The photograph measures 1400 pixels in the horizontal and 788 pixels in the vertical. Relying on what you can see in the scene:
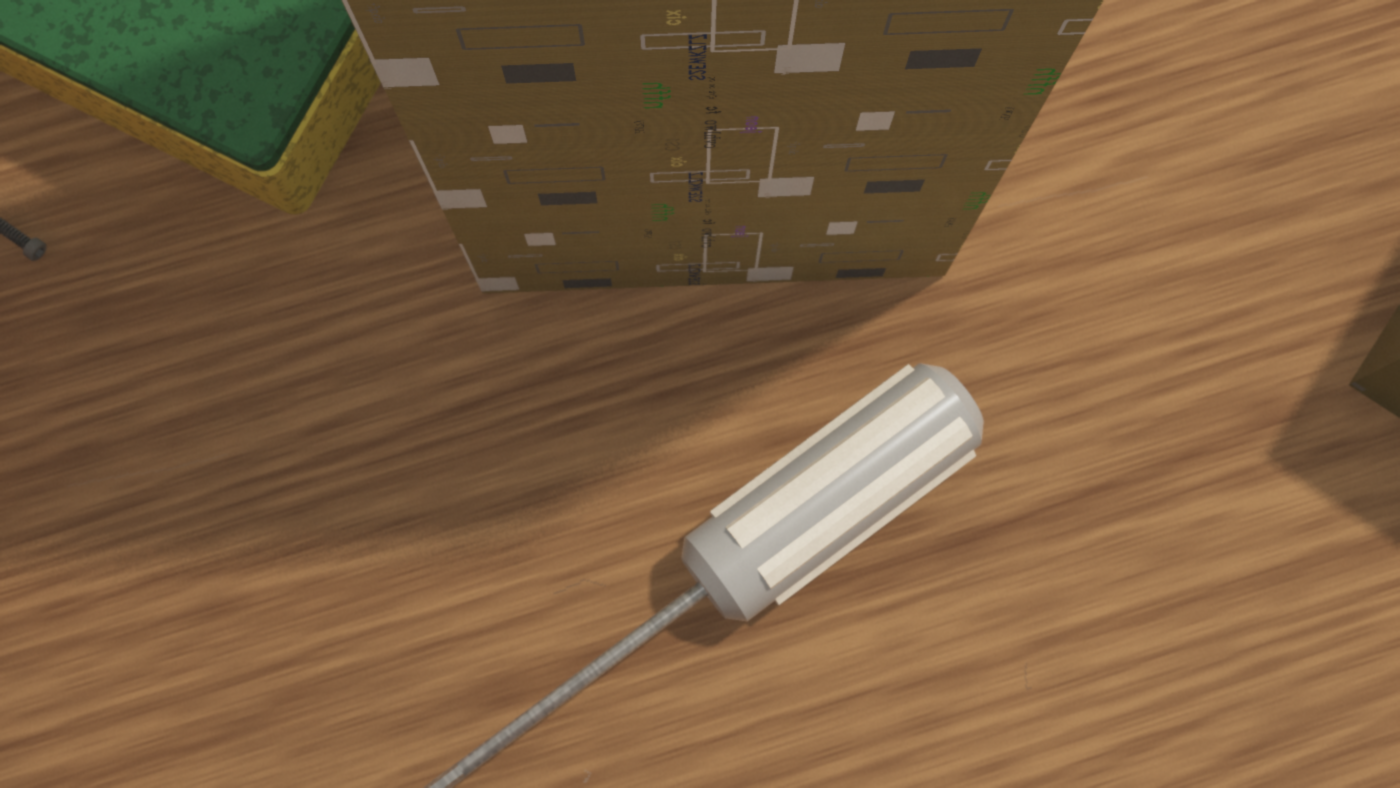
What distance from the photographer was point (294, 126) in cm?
32.4

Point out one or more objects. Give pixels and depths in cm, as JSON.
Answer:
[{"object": "screwdriver", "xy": [798, 517], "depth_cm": 32.0}]

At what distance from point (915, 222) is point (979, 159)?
0.035 m

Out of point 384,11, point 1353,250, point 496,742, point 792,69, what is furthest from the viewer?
point 1353,250

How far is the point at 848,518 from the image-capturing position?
321 mm

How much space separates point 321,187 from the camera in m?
0.355

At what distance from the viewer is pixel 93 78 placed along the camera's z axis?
1.057 feet

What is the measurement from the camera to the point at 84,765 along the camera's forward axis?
331 mm

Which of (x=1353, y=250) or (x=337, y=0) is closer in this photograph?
(x=337, y=0)

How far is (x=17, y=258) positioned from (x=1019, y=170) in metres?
0.214

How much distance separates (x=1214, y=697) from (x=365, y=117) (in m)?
0.215

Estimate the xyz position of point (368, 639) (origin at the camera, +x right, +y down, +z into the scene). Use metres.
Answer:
(-0.067, 0.050, 0.336)

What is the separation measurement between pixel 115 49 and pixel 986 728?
8.59 inches

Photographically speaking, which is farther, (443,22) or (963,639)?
(963,639)

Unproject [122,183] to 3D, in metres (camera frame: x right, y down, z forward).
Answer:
(-0.123, -0.045, 0.355)

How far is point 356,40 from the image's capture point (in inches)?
13.12

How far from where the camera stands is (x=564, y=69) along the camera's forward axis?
23.2cm

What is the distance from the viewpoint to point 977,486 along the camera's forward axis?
34.3 cm
